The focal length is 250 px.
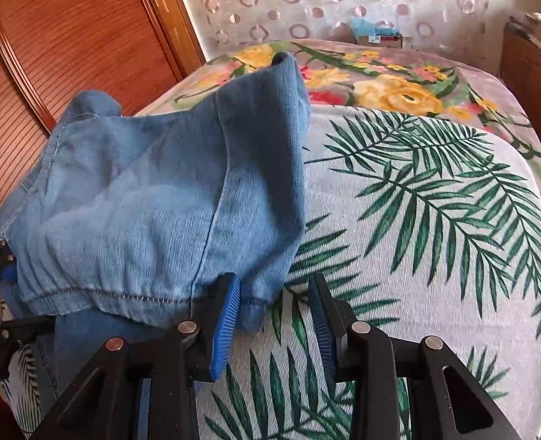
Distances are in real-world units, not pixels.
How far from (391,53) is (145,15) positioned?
3.738 feet

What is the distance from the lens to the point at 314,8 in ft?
4.278

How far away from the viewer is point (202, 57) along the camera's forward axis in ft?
6.122

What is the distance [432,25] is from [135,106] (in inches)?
74.00

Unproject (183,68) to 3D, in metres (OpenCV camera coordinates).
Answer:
(-0.444, -0.757, 1.058)

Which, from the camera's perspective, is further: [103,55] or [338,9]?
[338,9]

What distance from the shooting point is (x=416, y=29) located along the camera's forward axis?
1.145m

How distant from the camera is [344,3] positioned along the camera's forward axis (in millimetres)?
1208

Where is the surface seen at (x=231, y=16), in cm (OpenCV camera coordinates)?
(-32.2, -159.2, 149.7)

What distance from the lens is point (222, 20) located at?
153.8cm

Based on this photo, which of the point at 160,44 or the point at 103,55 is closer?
the point at 103,55

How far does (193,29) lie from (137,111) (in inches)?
56.25

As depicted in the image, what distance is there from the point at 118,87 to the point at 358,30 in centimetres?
152.2

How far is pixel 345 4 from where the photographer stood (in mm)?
1210

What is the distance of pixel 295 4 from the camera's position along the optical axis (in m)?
1.314

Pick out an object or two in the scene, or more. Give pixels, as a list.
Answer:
- pants [163,201]

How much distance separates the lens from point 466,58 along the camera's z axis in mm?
1117
